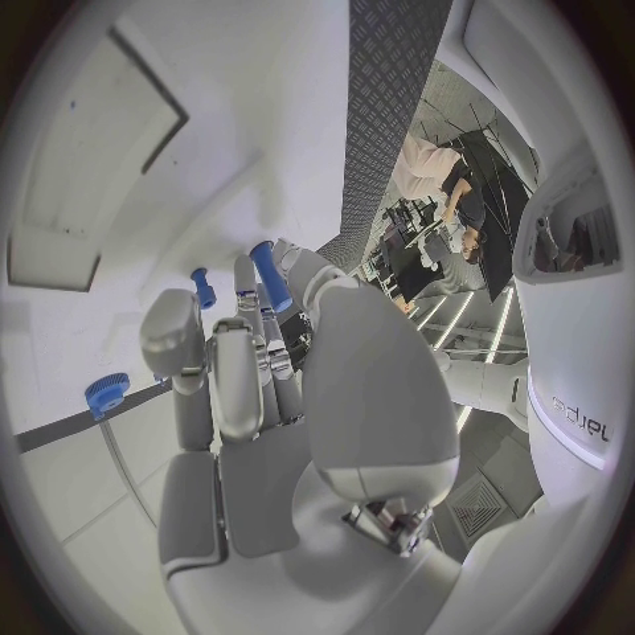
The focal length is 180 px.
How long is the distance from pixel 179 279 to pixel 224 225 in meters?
0.046

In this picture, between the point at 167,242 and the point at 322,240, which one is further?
the point at 322,240

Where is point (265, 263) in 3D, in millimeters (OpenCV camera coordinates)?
(-35, -32, 130)

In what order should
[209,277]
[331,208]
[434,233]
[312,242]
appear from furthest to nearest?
[434,233]
[312,242]
[331,208]
[209,277]

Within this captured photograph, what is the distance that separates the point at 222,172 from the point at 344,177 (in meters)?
0.106

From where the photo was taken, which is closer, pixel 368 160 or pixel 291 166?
pixel 291 166

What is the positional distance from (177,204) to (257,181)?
0.044m

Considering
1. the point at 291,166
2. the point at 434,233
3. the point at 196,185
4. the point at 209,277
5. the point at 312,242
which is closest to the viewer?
the point at 196,185

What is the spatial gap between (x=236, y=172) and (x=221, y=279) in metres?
0.084

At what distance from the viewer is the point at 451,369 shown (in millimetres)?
354

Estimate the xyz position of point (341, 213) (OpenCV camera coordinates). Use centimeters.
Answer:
(3.5, -9.6, 19.1)

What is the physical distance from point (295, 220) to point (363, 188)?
8.4cm

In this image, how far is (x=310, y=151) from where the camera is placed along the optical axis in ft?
0.293

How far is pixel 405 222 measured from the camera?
2077mm

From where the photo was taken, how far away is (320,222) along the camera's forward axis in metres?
0.177

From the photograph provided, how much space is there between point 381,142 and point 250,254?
131 millimetres

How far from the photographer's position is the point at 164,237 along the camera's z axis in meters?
0.069

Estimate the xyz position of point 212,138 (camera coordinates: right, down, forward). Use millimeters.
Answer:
(-40, -57, 51)

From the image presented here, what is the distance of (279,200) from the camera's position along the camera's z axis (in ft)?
0.363

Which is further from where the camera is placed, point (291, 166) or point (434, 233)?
point (434, 233)

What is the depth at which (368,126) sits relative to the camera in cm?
9.2

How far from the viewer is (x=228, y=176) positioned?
71 mm

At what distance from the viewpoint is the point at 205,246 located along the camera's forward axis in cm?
9.7
